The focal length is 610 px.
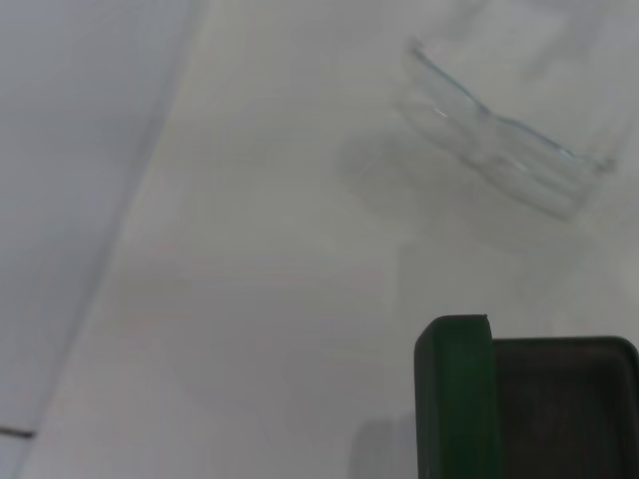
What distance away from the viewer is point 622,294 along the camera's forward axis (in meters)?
0.359

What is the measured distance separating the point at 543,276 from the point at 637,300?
0.052 meters

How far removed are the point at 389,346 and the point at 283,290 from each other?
8.5cm

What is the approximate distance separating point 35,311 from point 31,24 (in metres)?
0.212

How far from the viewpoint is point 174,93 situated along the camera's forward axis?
0.502 m

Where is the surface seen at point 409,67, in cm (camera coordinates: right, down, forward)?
(7.3, -13.3, 46.3)

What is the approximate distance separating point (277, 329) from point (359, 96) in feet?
0.623

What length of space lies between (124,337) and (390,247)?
0.204 metres

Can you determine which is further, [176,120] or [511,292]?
[176,120]

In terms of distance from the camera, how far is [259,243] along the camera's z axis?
17.39 inches

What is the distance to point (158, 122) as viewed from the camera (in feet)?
1.616

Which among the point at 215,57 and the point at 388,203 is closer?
the point at 388,203

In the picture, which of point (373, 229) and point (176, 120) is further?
point (176, 120)

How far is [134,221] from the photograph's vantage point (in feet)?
1.581

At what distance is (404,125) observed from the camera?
17.47 inches

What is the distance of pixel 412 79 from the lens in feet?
1.503

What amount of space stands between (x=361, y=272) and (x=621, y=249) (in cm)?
15.8

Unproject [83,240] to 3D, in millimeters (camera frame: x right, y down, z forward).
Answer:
(-177, -2, 473)

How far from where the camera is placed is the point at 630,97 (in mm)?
404

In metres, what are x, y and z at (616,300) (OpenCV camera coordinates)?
(0.177, 0.034, 0.359)

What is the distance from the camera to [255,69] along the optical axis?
1.674ft
